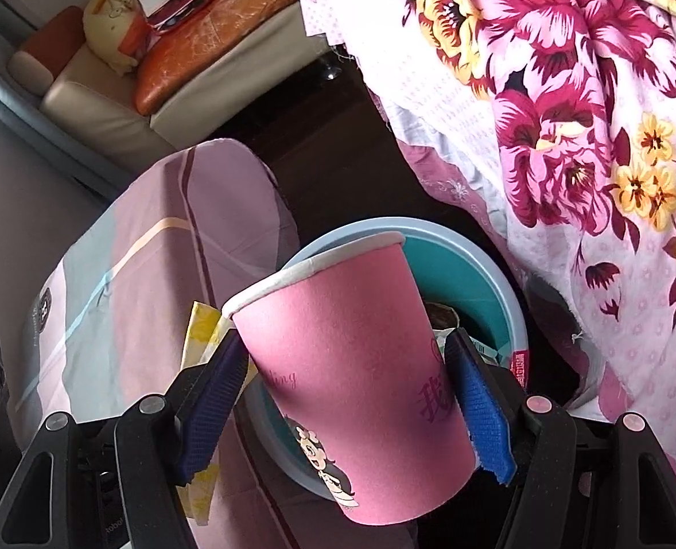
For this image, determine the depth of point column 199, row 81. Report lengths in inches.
Around 35 in

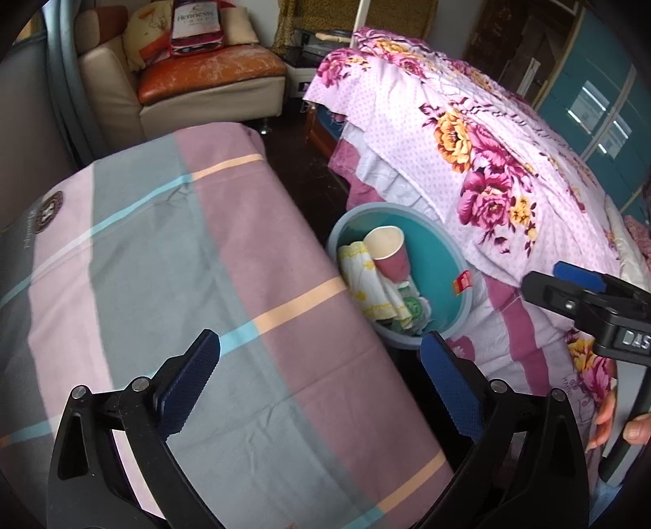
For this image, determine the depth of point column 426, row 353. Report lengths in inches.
Around 4 in

